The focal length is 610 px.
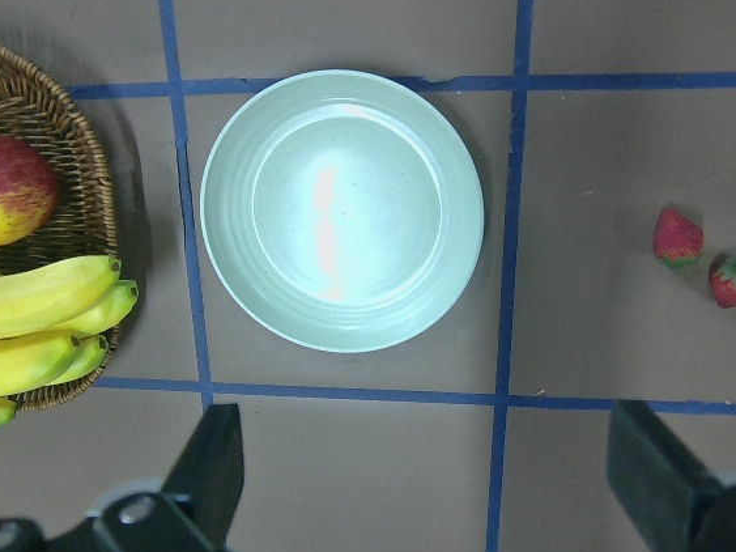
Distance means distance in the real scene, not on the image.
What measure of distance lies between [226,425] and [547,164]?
33.9 cm

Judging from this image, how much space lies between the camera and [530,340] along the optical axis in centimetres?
45.6

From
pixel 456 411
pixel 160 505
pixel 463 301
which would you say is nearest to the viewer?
pixel 160 505

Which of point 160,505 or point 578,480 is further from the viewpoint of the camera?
point 578,480

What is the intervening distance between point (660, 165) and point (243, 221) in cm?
29.1

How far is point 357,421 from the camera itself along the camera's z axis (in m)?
0.498

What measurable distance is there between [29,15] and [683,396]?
21.59 inches

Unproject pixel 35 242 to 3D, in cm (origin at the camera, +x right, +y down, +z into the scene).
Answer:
(-25.5, -2.6, 47.3)

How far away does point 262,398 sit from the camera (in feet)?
1.647

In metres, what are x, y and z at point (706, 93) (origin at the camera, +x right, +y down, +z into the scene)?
(0.219, -0.118, 0.387)

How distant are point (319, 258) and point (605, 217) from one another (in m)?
0.205

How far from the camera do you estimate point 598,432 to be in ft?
1.553

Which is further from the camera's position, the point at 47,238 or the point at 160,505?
the point at 47,238

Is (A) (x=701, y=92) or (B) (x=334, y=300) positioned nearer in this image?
(A) (x=701, y=92)

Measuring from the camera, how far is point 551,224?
427 mm

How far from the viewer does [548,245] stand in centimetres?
43.2

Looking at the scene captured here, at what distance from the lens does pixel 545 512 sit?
502 millimetres

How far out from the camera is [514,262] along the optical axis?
0.439m

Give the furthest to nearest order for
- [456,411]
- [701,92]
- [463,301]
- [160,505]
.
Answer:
[456,411], [463,301], [701,92], [160,505]

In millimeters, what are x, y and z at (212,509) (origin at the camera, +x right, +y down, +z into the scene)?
(-30, 46, 121)

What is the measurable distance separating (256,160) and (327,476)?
0.883 ft

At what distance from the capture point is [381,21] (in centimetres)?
40.0

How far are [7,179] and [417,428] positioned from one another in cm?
34.4
